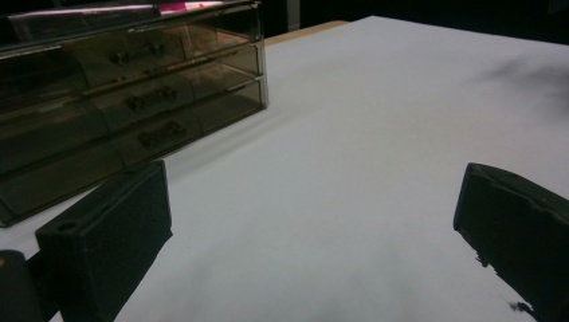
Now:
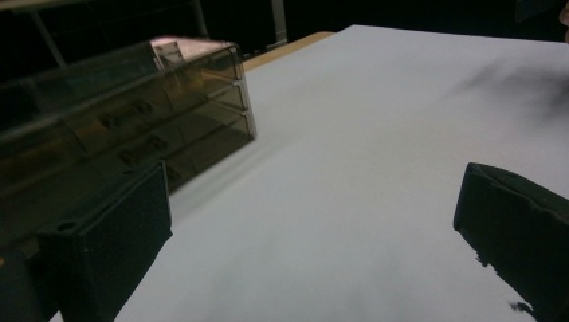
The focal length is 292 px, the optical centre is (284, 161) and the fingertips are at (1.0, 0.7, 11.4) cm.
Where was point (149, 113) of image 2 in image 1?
[162, 56]
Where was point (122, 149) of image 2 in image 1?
[128, 92]
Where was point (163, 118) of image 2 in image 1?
[174, 67]
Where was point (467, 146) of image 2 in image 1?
[479, 135]
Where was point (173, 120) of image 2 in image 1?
[185, 70]
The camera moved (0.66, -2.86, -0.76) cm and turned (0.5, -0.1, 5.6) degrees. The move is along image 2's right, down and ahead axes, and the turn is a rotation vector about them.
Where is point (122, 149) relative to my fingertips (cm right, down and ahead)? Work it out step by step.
Same point in image 1: (128, 92)
Lens distortion: small
With the camera's turn undone = (128, 92) rotated by (-0.5, 0.1, -5.6) degrees = (123, 110)
Disparity in y = 110 - 149 = -39 px
Pixels from centre = 110 - 161 = -51 px
Depth = (focal length * move down - pixels from centre * move ahead) / disparity = (292 * (-2.86) - (-51) * (-0.76)) / (-39) = (-835.12 - 38.76) / (-39) = -873.88 / (-39) = 22.4 cm
Right of the camera = (x - centre x) * depth / focal length = (122 - 284) * 22.4 / 292 = -12.4 cm
Down from the camera = (y - centre y) * depth / focal length = (149 - 161) * 22.4 / 292 = -0.9 cm
From the fingertips = (right, down, depth) - fingertips = (-12.4, -0.9, 22.4) - (1.0, 0.7, 11.4) = (-13.4, -1.6, 11.0) cm
Between the fingers? no
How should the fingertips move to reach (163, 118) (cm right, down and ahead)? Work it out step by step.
Same point in image 1: (174, 67)
Lens distortion: small
With the camera's turn undone = (174, 67) rotated by (-0.5, 0.1, -5.6) degrees = (166, 81)
Disparity in y = 81 - 118 = -37 px
Pixels from centre = 81 - 161 = -80 px
Depth = (focal length * move down - pixels from centre * move ahead) / disparity = (292 * (-2.86) - (-80) * (-0.76)) / (-37) = (-835.12 - 60.8) / (-37) = -895.92 / (-37) = 24.2 cm
Right of the camera = (x - centre x) * depth / focal length = (163 - 284) * 24.2 / 292 = -10.0 cm
Down from the camera = (y - centre y) * depth / focal length = (118 - 161) * 24.2 / 292 = -3.6 cm
From the fingertips = (right, down, depth) - fingertips = (-10.0, -3.6, 24.2) - (1.0, 0.7, 11.4) = (-11.0, -4.3, 12.8) cm
Between the fingers? no
